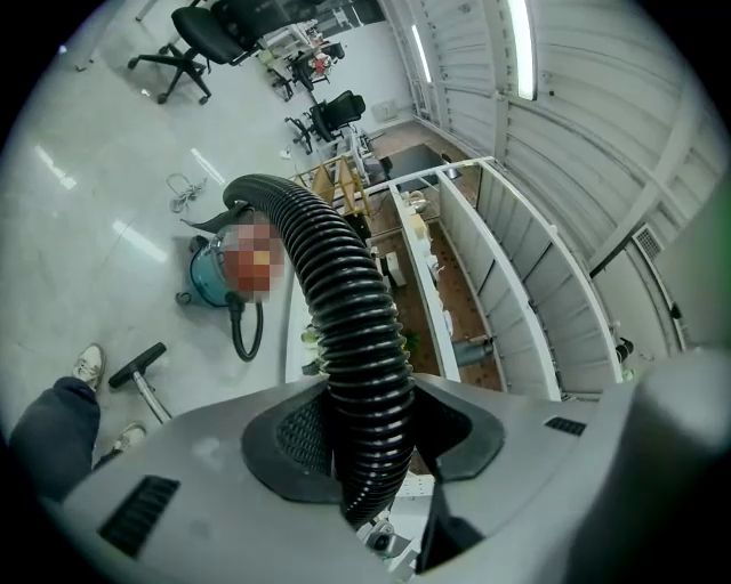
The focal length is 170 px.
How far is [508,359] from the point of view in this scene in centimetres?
91.5

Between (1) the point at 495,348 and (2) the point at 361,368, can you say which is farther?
(1) the point at 495,348

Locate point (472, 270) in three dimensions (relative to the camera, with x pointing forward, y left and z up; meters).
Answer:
(1.302, -0.844, 0.163)

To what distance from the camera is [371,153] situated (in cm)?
279.5

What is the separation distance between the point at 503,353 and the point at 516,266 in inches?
29.91

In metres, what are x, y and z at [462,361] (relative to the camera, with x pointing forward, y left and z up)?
(0.748, -0.447, -0.343)

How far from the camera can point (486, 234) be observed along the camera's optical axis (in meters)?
0.849

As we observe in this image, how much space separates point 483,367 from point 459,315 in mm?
459

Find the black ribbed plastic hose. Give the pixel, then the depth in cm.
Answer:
(352, 325), 7.7 cm

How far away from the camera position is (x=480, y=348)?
0.730 meters

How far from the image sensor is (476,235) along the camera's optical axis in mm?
1002

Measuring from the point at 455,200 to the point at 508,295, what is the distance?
77.3cm

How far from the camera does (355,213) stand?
134.6 centimetres

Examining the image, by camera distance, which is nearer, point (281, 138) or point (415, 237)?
point (415, 237)

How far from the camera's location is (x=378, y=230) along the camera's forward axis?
6.716ft

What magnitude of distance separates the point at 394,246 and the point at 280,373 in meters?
1.598

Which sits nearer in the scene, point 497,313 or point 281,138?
point 497,313

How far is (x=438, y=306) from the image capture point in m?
0.777
